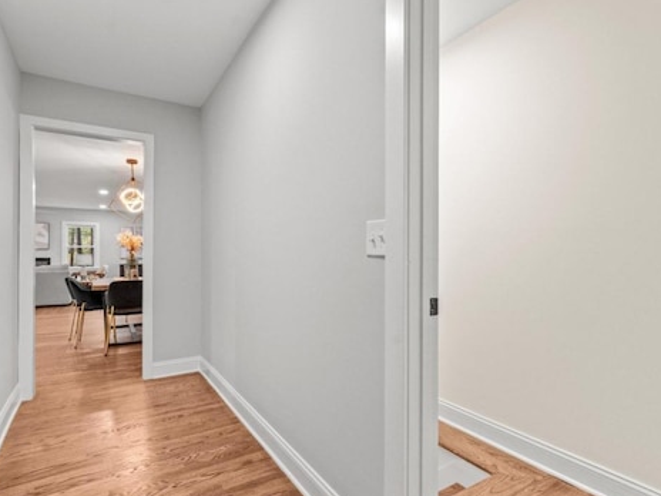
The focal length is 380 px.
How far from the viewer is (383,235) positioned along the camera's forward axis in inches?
48.3

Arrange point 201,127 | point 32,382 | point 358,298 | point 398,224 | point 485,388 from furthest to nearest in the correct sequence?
point 201,127
point 32,382
point 485,388
point 358,298
point 398,224

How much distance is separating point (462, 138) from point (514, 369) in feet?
4.62

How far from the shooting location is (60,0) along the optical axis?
203 centimetres

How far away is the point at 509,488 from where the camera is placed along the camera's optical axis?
5.73ft

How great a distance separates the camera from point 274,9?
2029mm

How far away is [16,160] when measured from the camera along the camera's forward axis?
262 centimetres

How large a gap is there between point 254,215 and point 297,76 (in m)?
0.83

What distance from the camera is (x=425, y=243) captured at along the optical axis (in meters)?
1.16

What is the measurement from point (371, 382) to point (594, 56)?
1.79m

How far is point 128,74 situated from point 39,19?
66cm

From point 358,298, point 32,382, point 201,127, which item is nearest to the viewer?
point 358,298

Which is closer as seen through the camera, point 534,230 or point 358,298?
point 358,298

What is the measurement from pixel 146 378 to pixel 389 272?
2779mm

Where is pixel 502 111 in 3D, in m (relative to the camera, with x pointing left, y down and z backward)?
(-0.98, -0.77, -2.19)

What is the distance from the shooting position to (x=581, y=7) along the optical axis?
6.00 ft

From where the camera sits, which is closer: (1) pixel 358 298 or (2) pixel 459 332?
(1) pixel 358 298

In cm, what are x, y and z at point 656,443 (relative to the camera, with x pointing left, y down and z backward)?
(-131, 79, -155)

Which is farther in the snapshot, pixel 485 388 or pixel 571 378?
pixel 485 388

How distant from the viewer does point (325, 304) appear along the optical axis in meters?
1.57

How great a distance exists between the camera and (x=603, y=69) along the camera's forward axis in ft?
5.74

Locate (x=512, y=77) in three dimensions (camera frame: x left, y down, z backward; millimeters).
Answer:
(-1003, -942, -2129)

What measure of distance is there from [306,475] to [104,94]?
123 inches
